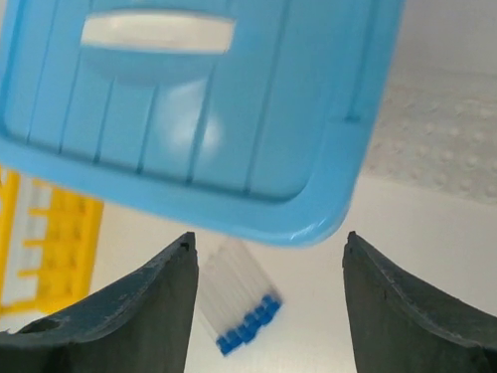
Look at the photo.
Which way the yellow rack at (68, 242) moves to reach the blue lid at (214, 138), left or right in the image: right.
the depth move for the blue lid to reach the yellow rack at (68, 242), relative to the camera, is farther
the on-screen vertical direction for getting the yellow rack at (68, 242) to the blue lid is up
